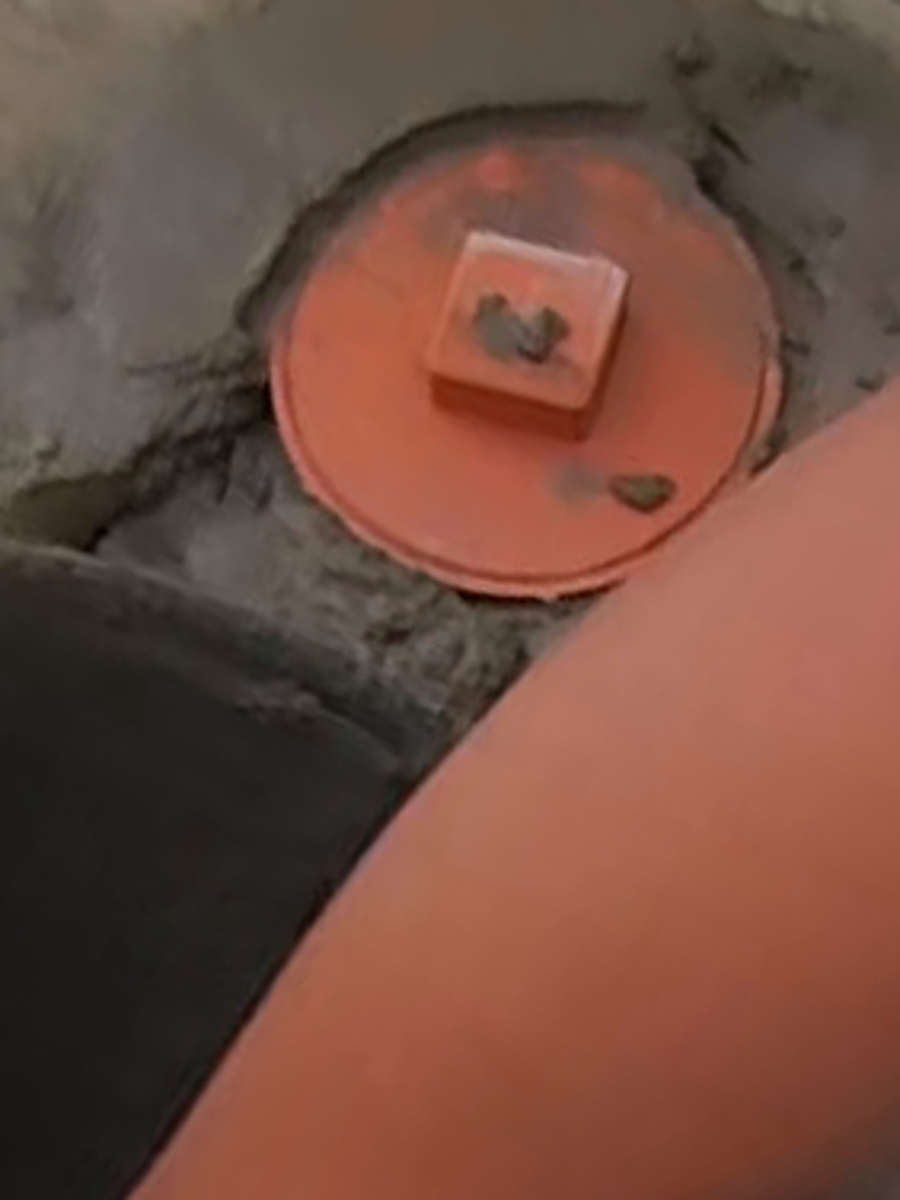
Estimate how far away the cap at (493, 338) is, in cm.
72.2
